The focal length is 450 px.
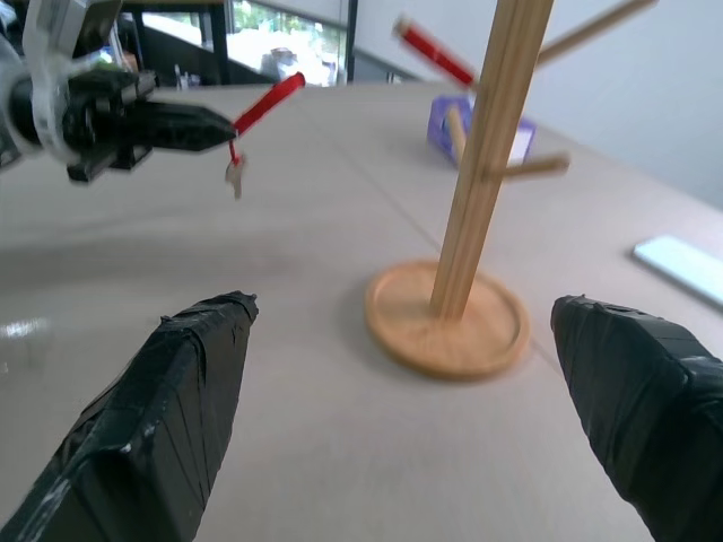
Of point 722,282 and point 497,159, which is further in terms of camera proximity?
point 722,282

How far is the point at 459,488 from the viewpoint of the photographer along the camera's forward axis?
231 mm

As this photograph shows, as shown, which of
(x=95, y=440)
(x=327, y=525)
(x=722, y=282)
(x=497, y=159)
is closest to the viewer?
(x=95, y=440)

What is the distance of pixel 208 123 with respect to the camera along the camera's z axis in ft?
0.99

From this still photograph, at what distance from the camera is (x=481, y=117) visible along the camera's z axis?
261 mm

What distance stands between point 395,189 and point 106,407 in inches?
18.59

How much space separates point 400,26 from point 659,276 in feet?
1.10

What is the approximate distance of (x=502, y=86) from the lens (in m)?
0.25

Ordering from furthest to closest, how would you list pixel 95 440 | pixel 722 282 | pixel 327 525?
pixel 722 282
pixel 327 525
pixel 95 440

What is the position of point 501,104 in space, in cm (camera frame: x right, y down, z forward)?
(8.2, -9.4, 25.1)

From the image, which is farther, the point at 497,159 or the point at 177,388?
the point at 497,159

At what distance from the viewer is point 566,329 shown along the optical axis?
0.10 metres

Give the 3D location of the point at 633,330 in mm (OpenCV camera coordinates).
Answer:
(47, 10, 75)

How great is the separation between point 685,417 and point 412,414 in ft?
0.71

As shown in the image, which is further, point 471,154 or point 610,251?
point 610,251

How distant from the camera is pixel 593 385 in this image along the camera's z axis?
0.09 m

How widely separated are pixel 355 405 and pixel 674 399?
217mm

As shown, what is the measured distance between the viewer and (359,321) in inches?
12.81

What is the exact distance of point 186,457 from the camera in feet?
0.22

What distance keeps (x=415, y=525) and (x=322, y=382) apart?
97 mm

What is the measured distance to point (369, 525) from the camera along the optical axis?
211 mm

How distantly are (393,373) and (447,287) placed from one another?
0.07 m

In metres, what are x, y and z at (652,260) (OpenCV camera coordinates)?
(0.279, -0.010, 0.415)
